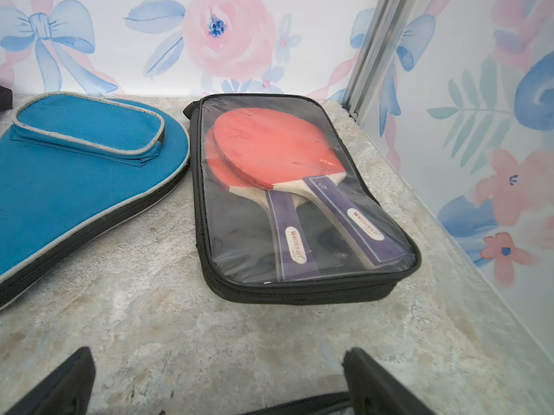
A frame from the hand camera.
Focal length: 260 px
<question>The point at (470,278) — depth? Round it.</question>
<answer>11 inches</answer>
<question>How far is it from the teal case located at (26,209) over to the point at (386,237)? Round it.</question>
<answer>12 inches</answer>
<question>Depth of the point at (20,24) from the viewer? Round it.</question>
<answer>11 inches</answer>
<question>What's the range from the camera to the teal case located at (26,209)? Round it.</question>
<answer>7 inches</answer>
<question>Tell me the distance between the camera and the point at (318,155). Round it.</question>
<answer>12 inches</answer>
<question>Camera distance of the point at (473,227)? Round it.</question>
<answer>13 inches</answer>
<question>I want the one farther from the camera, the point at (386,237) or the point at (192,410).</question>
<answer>the point at (386,237)</answer>
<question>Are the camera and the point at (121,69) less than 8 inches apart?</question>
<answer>no</answer>
